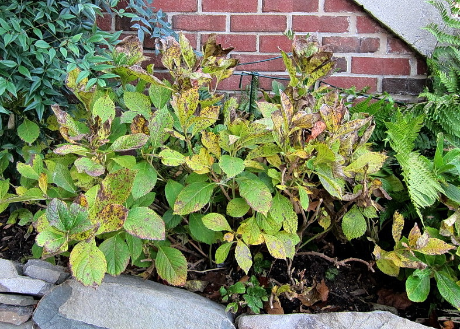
Q: Camera distance of the green leaf near <87, 263>?
A: 1.14m from the camera.
Q: Is the red brick near <380, 66> at less than 1.3m from the camera? Reply YES or NO.
A: NO
Q: What is the depth value of the gray stone slab near <45, 271>?
A: Looks like 1.37m.
Q: Find which of pixel <352, 80> and pixel <113, 206> lies farther from the camera.
A: Farther: pixel <352, 80>
Q: is pixel <31, 133> further away than 3m from cam
Reply YES or NO.
A: NO
